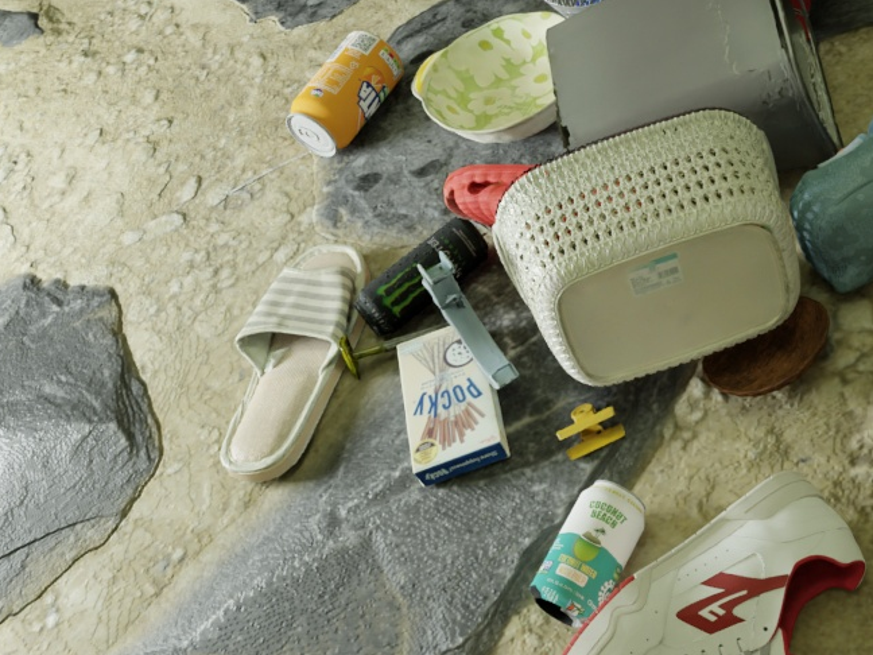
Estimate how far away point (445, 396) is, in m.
1.08
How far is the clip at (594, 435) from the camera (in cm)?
103.2
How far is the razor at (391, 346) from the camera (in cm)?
116.6
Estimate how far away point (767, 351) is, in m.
1.00
